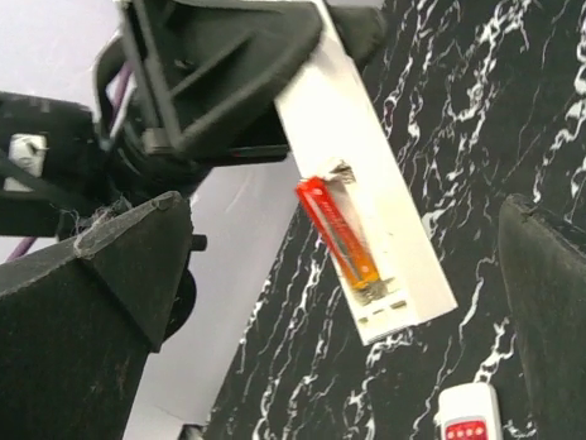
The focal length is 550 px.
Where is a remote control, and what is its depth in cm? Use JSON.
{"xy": [476, 409], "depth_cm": 46.5}
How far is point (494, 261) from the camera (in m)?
0.54
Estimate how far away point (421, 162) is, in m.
0.67
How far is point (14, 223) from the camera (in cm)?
27.0
